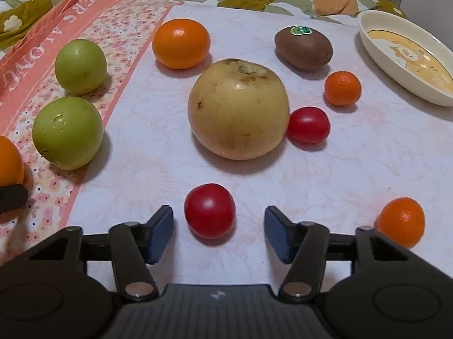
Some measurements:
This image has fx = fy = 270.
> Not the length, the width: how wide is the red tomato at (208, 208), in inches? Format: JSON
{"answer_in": 1}
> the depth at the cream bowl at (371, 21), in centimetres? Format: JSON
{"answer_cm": 32}
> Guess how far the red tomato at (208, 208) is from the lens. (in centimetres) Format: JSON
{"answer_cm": 15}
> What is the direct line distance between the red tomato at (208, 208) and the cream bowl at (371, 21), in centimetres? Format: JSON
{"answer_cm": 36}
